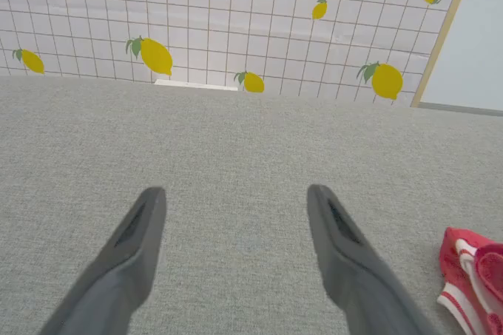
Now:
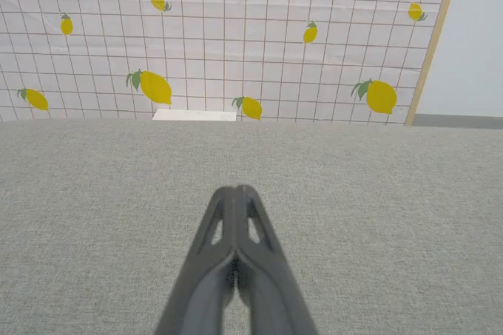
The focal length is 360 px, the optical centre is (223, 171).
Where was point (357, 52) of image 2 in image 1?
[367, 33]
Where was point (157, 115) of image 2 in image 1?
[156, 84]
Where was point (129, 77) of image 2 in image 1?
[129, 43]
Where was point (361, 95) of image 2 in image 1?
[367, 77]
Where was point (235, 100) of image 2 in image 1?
[237, 75]
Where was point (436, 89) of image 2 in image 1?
[444, 76]
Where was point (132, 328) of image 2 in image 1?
hidden
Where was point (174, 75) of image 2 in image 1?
[175, 44]
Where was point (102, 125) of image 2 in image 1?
[97, 85]
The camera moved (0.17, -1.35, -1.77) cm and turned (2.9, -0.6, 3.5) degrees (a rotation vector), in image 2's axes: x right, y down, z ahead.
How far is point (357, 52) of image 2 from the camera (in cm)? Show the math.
In image 1: (367, 33)
Lens distortion: small
With the camera's turn undone = (367, 33) rotated by (-2.9, 0.6, -3.5) degrees = (361, 45)
Parallax in y = 45 - 52 = -7 px, too small to triangulate
Depth ≈ 85.3 cm
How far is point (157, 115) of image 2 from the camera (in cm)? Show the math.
In image 1: (156, 84)
Lens distortion: small
With the camera's turn undone = (156, 84) rotated by (-2.9, 0.6, -3.5) degrees = (156, 107)
Parallax in y = 107 - 115 = -8 px, too small to triangulate
Depth ≈ 94.5 cm
